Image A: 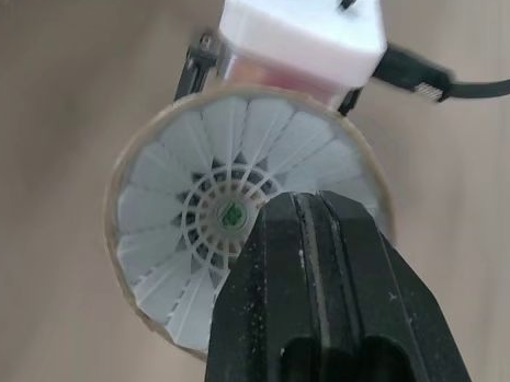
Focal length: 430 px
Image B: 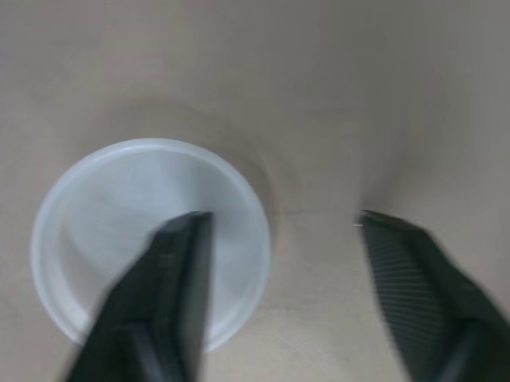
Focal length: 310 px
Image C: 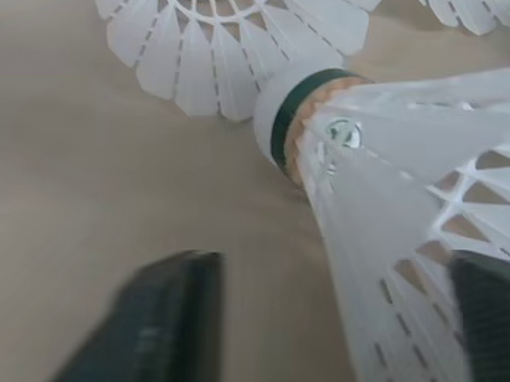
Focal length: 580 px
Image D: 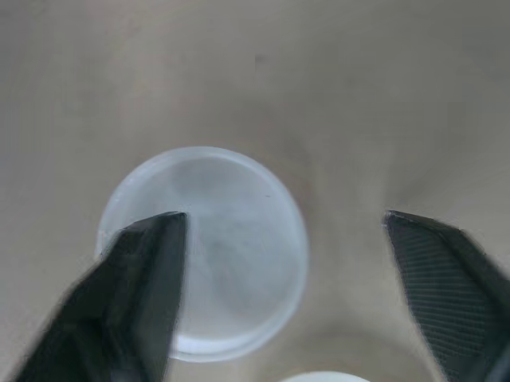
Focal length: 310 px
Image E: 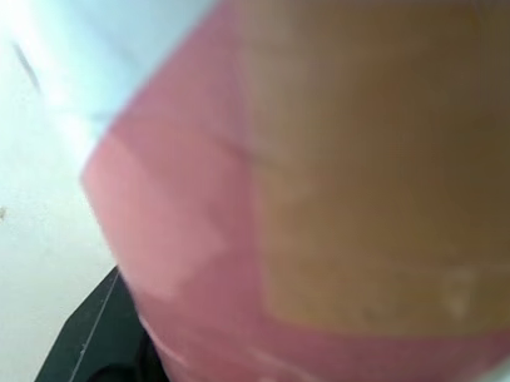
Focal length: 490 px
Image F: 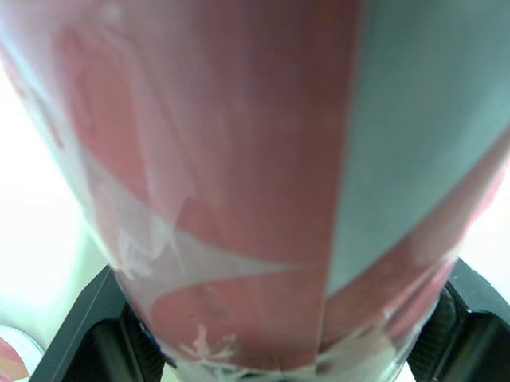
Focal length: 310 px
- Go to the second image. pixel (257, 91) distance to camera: 9 centimetres.
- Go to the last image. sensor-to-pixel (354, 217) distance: 5 centimetres.
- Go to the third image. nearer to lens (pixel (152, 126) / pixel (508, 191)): Pixel (508, 191).
